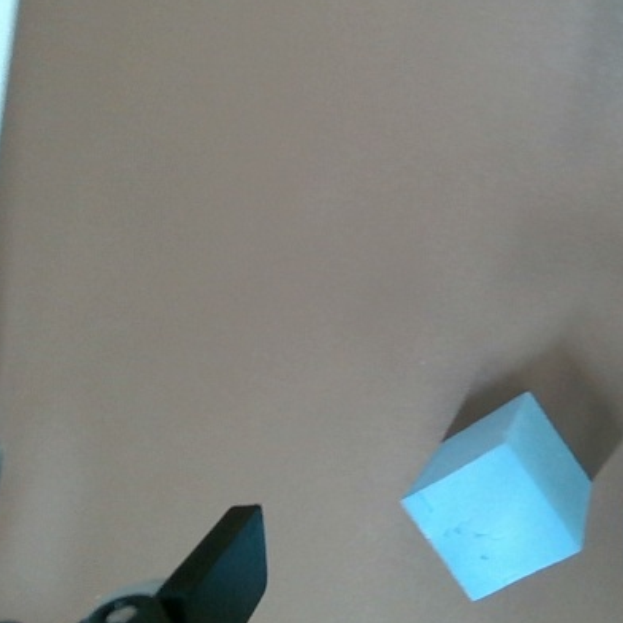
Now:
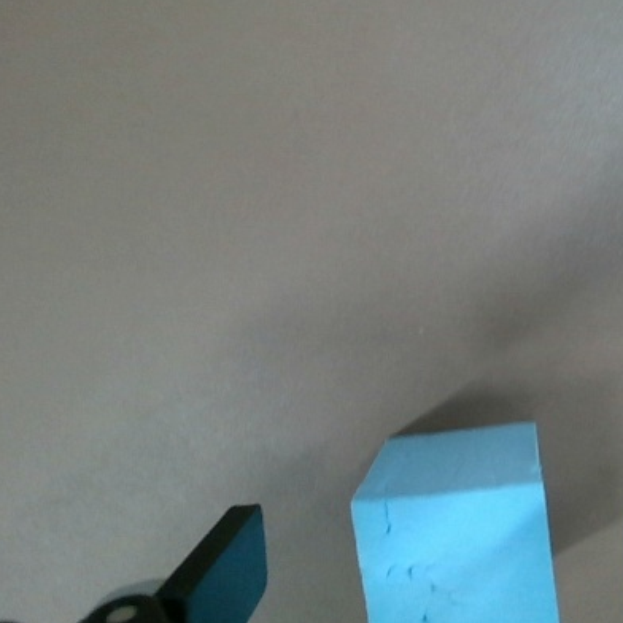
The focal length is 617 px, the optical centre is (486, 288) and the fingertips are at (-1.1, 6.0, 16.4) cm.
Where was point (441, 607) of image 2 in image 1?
[488, 546]
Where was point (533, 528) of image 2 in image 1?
[513, 474]
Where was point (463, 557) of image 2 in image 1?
[483, 509]
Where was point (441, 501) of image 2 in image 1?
[450, 479]
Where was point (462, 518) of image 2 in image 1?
[469, 485]
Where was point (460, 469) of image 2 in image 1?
[469, 449]
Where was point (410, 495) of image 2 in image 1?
[433, 482]
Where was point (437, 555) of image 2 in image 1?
[467, 514]
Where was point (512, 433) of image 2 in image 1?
[509, 407]
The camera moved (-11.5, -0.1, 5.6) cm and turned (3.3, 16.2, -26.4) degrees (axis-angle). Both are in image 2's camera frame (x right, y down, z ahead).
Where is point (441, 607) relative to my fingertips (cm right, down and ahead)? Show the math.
In image 1: (488, 546)
Lens distortion: small
Without the rotation = (488, 546) rotated by (-3.3, -16.2, 26.4) degrees = (175, 537)
Parallax in x = 175 - 441 = -266 px
Pixels from centre = 175 - 486 = -311 px
Depth = (focal length * move right - pixels from centre * move ahead) / parallax = (617 * (-11.5) - (-311) * 5.6) / (-266) = (-7095.5 - (-1741.6)) / (-266) = -5353.9 / (-266) = 20.1 cm
Right of the camera = (x - centre x) * depth / focal length = (441 - 486) * 20.1 / 617 = -1.5 cm
Down from the camera = (y - centre y) * depth / focal length = (607 - 288) * 20.1 / 617 = 10.4 cm
From the fingertips = (right, down, depth) - fingertips = (-1.5, 10.4, 20.1) - (-1.1, 6.0, 16.4) = (-0.4, 4.4, 3.7) cm
Between the fingers? no
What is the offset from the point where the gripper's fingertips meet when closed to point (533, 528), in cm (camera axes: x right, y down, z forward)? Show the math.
In image 1: (513, 474)
Lens distortion: small
Without the rotation = (513, 474) rotated by (-3.3, -16.2, 26.4) degrees = (239, 473)
Parallax in x = 239 - 533 = -294 px
Pixels from centre = 239 - 486 = -247 px
Depth = (focal length * move right - pixels from centre * move ahead) / parallax = (617 * (-11.5) - (-247) * 5.6) / (-294) = (-7095.5 - (-1383.2)) / (-294) = -5712.3 / (-294) = 19.4 cm
Right of the camera = (x - centre x) * depth / focal length = (533 - 486) * 19.4 / 617 = 1.5 cm
Down from the camera = (y - centre y) * depth / focal length = (528 - 288) * 19.4 / 617 = 7.5 cm
From the fingertips = (right, down, depth) - fingertips = (1.5, 7.5, 19.4) - (-1.1, 6.0, 16.4) = (2.6, 1.5, 3.0) cm
Between the fingers? no
